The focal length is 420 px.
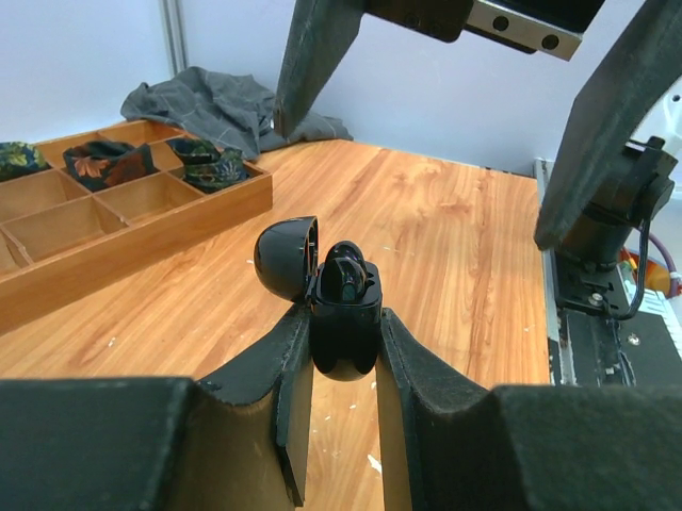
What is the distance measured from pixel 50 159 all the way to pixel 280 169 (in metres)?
0.295

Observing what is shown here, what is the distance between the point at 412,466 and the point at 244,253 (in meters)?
0.411

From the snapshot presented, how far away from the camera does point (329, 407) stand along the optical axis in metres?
0.310

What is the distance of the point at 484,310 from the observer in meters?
0.410

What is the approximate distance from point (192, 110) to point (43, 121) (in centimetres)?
22.2

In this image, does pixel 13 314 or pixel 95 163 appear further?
pixel 95 163

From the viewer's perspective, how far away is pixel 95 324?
0.355 meters

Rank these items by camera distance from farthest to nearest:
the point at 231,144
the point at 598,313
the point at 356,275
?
the point at 231,144, the point at 598,313, the point at 356,275

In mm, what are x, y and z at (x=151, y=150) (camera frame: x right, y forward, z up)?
(-261, 551, 145)

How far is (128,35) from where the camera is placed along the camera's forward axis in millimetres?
731

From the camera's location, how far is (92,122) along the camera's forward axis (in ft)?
2.322

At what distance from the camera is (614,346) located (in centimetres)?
37.9

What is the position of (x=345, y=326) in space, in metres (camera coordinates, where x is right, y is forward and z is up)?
(0.000, 0.110, -0.018)

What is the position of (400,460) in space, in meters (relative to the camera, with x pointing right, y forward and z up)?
(0.009, 0.073, -0.035)

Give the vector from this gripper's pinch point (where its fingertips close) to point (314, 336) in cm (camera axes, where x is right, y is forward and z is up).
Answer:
(-0.8, -3.4, -0.3)

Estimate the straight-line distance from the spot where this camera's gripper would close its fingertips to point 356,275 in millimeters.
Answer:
34

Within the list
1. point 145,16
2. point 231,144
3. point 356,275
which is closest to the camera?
point 356,275

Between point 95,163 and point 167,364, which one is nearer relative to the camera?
point 167,364

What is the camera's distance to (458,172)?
2.187ft

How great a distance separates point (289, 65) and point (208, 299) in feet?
1.012

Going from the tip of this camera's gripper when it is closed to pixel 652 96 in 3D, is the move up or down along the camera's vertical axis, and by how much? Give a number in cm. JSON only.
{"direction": "up", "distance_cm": 6.0}

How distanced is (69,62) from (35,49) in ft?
0.176

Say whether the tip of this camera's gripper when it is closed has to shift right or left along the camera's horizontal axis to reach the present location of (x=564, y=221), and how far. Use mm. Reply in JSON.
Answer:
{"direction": "right", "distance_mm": 60}

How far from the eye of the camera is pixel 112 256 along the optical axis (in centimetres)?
38.4

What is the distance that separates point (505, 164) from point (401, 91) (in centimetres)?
23.3

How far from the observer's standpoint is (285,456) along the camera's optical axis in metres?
0.078

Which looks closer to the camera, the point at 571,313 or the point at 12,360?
the point at 12,360
